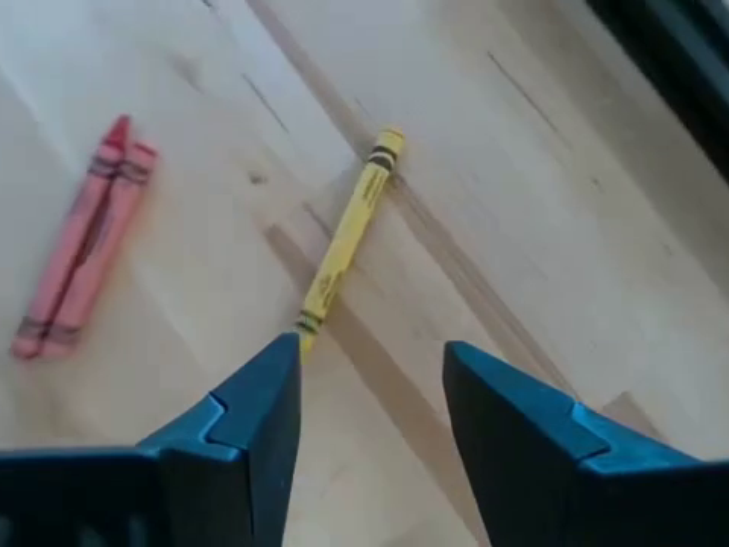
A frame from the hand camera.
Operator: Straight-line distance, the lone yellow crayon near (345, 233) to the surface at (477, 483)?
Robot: 9.9 cm
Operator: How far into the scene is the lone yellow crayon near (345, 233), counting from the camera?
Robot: 17.0 cm
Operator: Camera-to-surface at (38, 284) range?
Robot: 17.0 cm
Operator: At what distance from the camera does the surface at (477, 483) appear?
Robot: 9.0 cm
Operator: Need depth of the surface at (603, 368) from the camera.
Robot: 17.0 cm
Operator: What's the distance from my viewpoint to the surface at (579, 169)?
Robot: 17.3 cm
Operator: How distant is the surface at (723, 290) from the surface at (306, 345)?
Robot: 14.2 cm
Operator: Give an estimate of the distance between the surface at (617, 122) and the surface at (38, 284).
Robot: 21.1 cm
